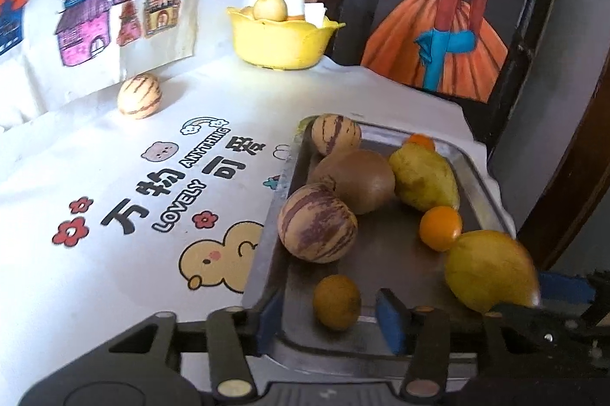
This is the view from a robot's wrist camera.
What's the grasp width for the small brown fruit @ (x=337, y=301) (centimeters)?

2.6 centimeters

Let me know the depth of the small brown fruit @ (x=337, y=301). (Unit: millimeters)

162 millimeters

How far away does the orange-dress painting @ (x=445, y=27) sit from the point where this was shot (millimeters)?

836 millimeters

